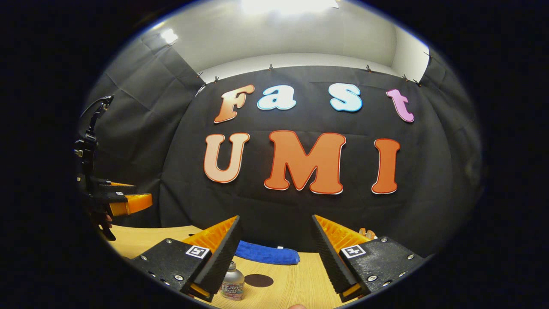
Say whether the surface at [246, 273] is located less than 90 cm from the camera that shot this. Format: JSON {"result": true}
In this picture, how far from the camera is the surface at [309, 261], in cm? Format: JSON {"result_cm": 50.1}
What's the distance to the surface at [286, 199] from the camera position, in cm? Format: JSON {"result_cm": 61.6}
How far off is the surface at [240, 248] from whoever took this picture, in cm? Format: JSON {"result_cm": 56.8}
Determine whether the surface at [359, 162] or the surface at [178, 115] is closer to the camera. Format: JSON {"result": "surface at [359, 162]"}
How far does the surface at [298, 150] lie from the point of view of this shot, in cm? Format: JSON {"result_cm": 61.6}
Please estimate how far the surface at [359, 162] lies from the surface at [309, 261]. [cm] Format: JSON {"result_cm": 56.3}
